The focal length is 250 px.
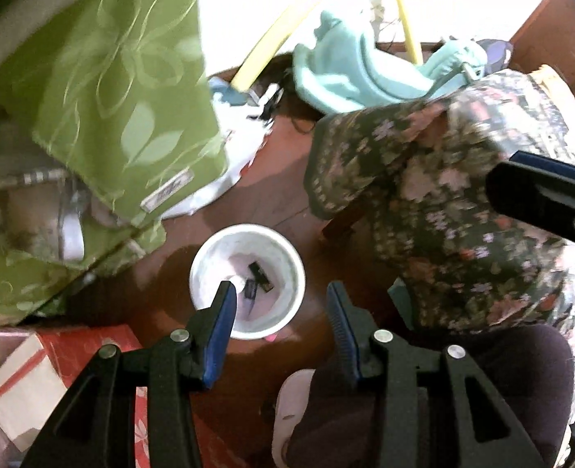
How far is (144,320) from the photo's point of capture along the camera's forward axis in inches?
20.12

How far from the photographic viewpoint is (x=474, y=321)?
0.877 ft

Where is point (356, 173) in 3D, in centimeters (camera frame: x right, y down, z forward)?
(8.8, -7.7, 30.7)

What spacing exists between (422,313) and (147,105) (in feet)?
1.545

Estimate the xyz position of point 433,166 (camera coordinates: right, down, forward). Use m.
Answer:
(0.162, -0.073, 0.239)

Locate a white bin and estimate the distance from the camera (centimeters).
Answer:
(205, 260), 41.3 centimeters

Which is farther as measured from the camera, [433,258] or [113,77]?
[433,258]

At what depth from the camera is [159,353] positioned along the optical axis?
0.066 metres

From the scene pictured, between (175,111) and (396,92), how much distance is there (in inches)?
28.31

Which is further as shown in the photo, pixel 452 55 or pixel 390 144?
pixel 452 55

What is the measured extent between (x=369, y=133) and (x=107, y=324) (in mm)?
685

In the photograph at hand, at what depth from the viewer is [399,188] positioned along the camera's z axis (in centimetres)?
30.1

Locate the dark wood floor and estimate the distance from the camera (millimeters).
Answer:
[282, 173], 669 millimeters

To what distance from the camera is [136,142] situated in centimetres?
15.0

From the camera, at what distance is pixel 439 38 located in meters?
0.997

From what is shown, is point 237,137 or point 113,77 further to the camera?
point 237,137

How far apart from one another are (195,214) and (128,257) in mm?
201

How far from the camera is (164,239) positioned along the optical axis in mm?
560

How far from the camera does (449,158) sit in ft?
0.715
